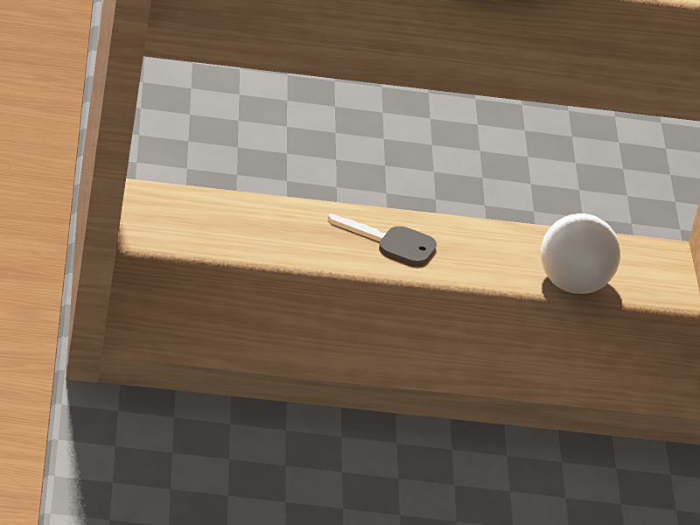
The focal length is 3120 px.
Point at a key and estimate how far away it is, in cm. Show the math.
Location: (394, 241)
Edges: (328, 217), (432, 255)
Apparent size = √((432 - 328)² + (255 - 217)²) = 111 px
Real size ≈ 5.8 cm
Distance = focal length · real size / apparent size = 3120 · 5.8 / 111 = 163.0 cm
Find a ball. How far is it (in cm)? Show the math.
Location: (580, 254)
Edges: (580, 213), (580, 293)
Apparent size = 293 - 213 = 80 px
Real size ≈ 4.0 cm
Distance = focal length · real size / apparent size = 3120 · 4.0 / 80 = 156.0 cm
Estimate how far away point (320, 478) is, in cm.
147.0
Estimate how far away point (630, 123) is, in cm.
177.6
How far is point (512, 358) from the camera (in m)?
1.55
